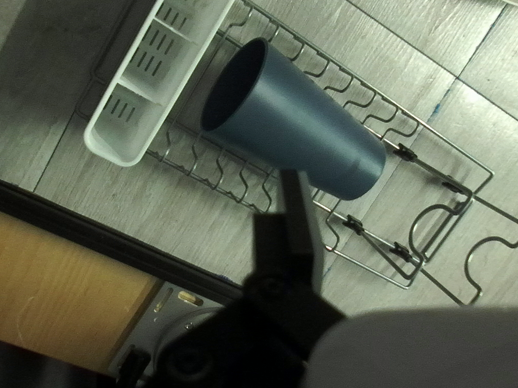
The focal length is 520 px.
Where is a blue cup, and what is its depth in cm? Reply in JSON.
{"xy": [272, 116], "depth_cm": 39.2}
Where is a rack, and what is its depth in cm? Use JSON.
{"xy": [240, 178], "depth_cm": 51.1}
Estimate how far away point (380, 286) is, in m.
0.584
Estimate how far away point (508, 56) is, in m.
0.524
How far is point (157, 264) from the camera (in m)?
0.517
